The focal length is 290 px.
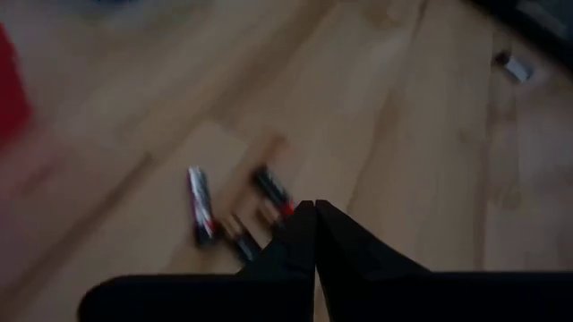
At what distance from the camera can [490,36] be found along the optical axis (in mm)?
501

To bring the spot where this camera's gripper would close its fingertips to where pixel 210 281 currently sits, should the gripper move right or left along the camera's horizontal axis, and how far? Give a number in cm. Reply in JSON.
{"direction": "left", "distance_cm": 2.0}

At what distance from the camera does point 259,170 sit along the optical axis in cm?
21.5

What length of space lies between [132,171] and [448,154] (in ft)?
0.978

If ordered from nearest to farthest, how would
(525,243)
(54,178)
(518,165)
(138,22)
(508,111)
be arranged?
(54,178), (138,22), (525,243), (518,165), (508,111)

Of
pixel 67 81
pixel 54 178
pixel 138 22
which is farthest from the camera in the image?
pixel 138 22

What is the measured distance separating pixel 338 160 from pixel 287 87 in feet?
0.273

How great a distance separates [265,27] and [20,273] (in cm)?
27.2

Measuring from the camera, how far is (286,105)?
0.847 feet

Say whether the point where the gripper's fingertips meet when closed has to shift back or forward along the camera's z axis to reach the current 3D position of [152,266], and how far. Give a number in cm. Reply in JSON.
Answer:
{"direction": "forward", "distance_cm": 5.4}

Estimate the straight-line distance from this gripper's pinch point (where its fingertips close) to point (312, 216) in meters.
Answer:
0.021

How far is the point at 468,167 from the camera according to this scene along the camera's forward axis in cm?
31.1

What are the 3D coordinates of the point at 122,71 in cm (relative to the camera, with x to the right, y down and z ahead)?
(-12.4, -6.9, 21.5)

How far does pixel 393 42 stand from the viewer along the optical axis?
14.87 inches

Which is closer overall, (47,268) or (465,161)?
(47,268)

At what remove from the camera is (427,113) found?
33.1 centimetres

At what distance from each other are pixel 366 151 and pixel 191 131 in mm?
153

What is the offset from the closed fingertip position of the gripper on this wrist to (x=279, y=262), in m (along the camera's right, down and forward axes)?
(-0.012, 0.002, -0.048)

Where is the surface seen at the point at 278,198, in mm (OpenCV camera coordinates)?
(-7, 25, 211)

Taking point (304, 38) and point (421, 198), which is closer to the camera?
point (421, 198)

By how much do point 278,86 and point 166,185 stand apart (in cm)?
13.5

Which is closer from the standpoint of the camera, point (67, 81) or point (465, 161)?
point (67, 81)

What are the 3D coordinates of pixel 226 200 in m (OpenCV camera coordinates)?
(-0.042, 0.025, 0.197)

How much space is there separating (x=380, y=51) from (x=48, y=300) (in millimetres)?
378

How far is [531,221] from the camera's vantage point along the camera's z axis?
1.002 feet

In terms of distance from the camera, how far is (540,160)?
14.72 inches

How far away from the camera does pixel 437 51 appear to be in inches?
16.10
